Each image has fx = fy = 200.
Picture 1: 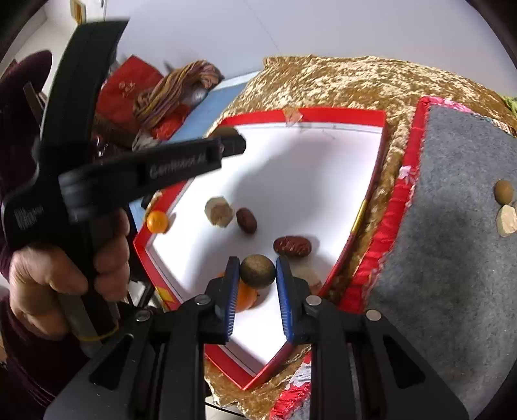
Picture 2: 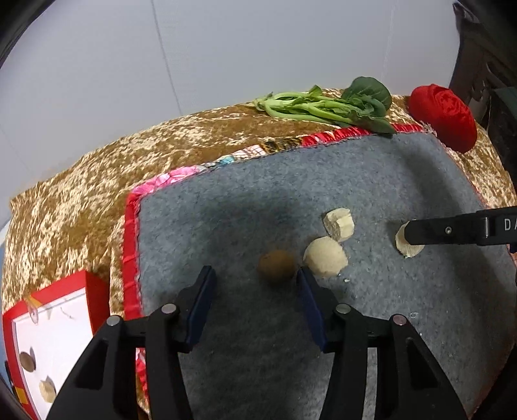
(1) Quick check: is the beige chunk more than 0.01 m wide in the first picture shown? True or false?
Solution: True.
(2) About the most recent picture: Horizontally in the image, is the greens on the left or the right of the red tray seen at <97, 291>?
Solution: Right.
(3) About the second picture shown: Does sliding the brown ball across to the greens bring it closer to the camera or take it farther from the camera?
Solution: Farther.
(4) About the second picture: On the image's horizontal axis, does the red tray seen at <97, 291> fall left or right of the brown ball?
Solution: Left.
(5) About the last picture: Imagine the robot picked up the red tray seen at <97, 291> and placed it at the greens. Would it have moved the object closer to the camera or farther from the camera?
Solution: Farther.
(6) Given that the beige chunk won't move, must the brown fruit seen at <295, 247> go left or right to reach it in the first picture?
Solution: Left.
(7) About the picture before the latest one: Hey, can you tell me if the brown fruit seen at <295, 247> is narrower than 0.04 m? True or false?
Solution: True.
